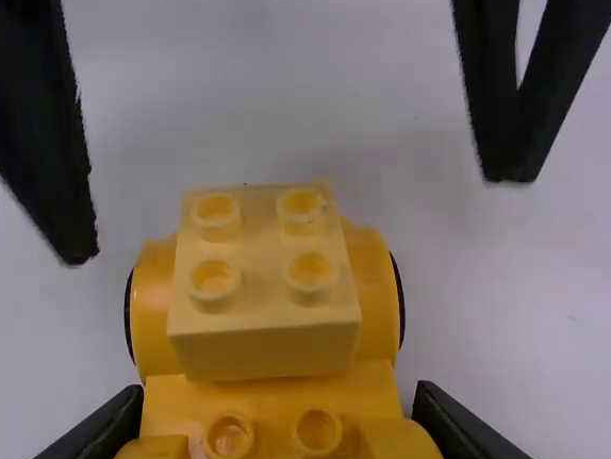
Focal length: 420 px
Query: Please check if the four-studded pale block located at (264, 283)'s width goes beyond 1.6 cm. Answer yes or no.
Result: Yes
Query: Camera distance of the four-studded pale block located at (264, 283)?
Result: Approximately 77 mm
